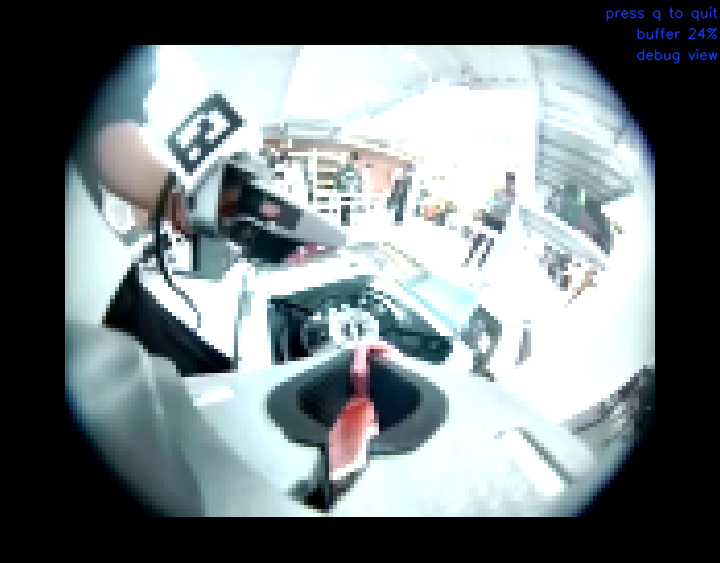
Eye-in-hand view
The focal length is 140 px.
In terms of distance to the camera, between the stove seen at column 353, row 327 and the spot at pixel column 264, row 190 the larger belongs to the stove seen at column 353, row 327.
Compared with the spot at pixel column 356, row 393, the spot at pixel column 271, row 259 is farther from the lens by 60 millimetres.
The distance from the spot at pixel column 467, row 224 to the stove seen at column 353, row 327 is 2098 millimetres.
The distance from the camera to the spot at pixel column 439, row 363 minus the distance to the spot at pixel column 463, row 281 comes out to -1596 millimetres.
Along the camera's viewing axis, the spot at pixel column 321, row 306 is 209 millimetres out.
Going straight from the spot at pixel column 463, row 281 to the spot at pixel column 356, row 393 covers 2217 millimetres.
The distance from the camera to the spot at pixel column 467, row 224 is 1500 millimetres.
